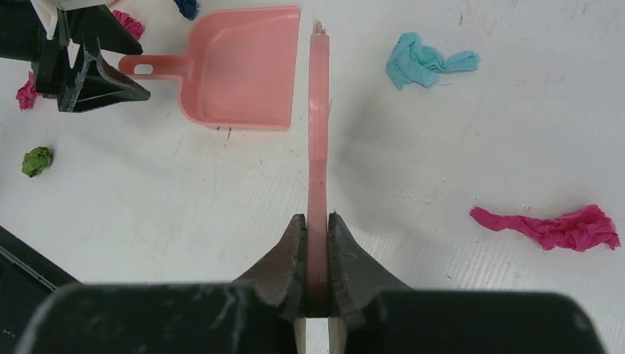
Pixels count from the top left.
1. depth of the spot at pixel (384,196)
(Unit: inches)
about 12.7 inches
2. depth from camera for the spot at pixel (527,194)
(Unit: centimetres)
about 28.3 centimetres
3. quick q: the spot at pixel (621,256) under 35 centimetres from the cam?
yep
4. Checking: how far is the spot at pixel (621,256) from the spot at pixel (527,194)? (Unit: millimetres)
about 77 millimetres
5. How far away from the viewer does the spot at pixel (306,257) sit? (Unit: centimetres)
about 10.0 centimetres
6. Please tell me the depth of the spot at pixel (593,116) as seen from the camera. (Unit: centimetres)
about 27.8 centimetres
